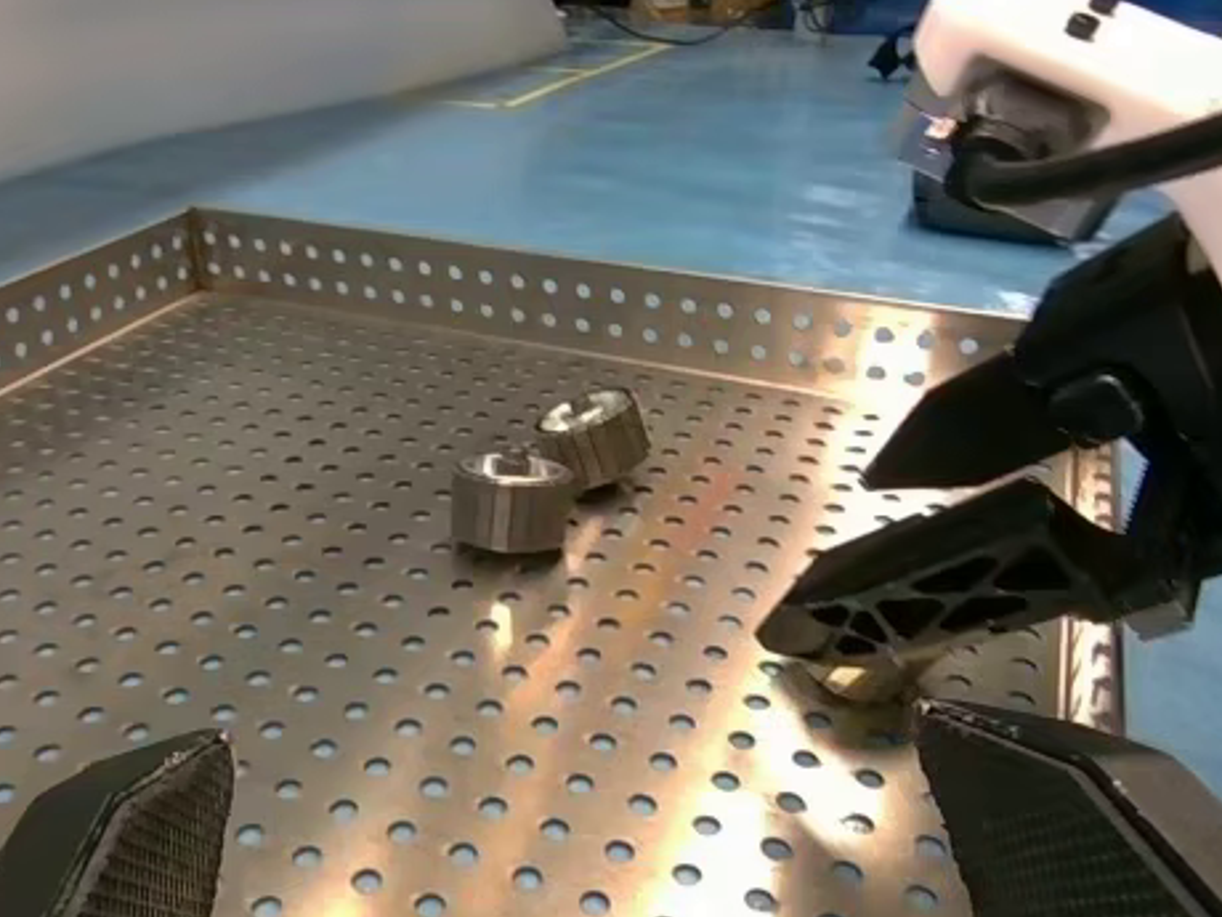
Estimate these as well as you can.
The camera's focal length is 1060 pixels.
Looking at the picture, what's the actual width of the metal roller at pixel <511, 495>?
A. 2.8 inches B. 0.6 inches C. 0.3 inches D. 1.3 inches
D. 1.3 inches
